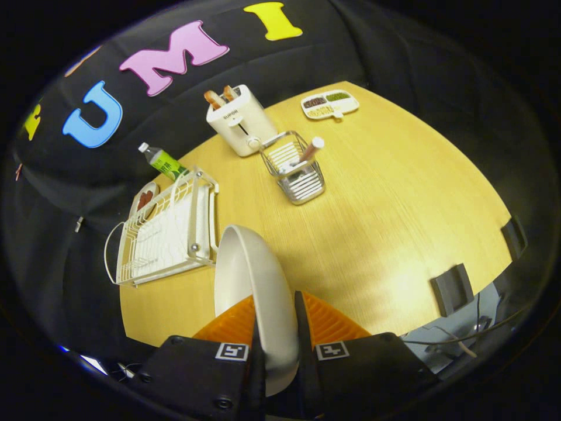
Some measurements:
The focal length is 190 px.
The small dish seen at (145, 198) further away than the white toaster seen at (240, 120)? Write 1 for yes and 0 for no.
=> 1
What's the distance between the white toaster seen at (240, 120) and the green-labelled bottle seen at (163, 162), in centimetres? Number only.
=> 28.1
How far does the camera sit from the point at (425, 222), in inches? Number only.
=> 8.9
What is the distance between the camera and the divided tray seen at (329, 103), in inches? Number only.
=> 17.5
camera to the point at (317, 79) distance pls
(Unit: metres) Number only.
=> 0.617
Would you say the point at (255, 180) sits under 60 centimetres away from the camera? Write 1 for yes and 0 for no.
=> 1
